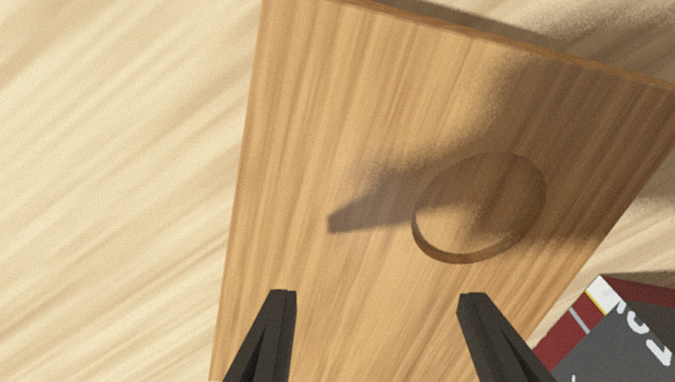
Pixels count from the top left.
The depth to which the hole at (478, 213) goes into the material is 0.5 cm.
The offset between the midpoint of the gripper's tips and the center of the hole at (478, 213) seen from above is 3.7 cm.
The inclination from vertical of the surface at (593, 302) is 0°.
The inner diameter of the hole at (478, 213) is 4.2 cm.
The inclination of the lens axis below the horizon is 56°.
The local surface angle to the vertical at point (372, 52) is 90°.
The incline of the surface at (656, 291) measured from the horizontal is 90°.
